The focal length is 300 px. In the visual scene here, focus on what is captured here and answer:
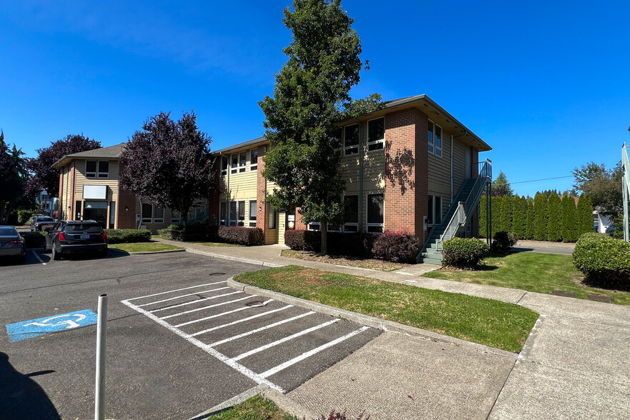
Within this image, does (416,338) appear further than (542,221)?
No

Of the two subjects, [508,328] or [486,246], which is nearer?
[508,328]

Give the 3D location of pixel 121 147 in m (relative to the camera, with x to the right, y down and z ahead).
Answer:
(-18.07, -5.85, 27.67)

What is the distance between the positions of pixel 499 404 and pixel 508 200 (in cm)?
2983

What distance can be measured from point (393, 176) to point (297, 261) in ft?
17.9

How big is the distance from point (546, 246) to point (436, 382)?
23.3 m

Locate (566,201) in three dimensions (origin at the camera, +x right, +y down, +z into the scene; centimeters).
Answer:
(2096, -68, 2462)

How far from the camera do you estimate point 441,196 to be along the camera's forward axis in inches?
582

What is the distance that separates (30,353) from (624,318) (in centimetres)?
966

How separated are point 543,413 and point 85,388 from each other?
15.2 feet

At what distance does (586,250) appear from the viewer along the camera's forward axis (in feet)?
26.0

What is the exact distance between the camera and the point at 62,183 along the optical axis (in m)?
29.5

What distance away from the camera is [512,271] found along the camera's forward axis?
1016cm

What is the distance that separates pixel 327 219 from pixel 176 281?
19.4 feet

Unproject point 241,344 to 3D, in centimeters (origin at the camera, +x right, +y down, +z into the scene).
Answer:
(-108, 199, 437)

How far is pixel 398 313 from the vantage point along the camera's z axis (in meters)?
5.41

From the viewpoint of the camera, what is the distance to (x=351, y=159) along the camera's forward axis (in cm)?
1445

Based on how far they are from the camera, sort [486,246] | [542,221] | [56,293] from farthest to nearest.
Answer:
[542,221] → [486,246] → [56,293]

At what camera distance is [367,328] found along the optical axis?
16.6 ft

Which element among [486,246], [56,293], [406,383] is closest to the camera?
[406,383]

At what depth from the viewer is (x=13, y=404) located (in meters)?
2.86

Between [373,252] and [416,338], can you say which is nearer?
[416,338]

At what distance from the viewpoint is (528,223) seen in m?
26.5
